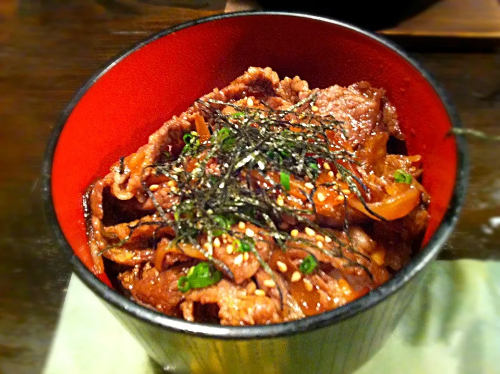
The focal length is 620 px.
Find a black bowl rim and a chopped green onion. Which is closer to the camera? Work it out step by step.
Black bowl rim: at (283, 326), depth ≈ 17.5 cm
Chopped green onion: at (199, 277), depth ≈ 21.5 cm
Comparison: 17.5 < 21.5
Closer: black bowl rim
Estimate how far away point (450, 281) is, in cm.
25.8
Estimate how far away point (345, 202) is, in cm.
22.4
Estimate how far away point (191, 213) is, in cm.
22.6
